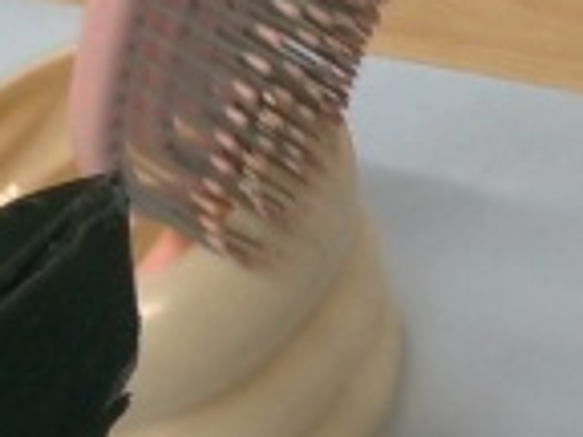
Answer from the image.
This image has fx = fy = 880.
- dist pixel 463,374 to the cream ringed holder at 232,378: 89 millimetres
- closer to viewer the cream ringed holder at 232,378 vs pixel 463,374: The cream ringed holder at 232,378
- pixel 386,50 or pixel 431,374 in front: Pixel 431,374
